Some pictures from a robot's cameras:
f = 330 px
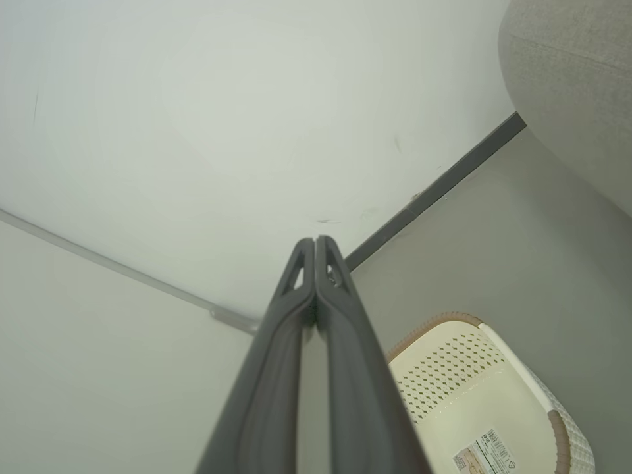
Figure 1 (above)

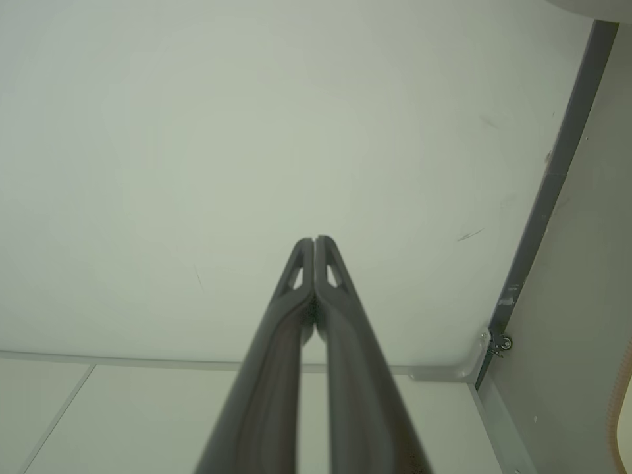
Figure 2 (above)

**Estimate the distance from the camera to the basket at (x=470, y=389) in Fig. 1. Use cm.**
approximately 53 centimeters

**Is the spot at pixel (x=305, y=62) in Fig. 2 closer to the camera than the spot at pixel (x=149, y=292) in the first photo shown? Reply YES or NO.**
YES

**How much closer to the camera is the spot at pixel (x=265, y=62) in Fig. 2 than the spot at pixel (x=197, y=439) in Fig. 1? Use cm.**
15 centimeters

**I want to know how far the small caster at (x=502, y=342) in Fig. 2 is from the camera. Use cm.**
approximately 89 centimeters

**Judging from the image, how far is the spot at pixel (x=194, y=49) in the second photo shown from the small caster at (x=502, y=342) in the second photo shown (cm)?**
approximately 101 centimeters

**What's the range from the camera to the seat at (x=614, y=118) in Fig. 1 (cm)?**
approximately 26 centimeters

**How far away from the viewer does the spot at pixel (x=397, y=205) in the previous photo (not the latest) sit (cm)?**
approximately 88 centimeters

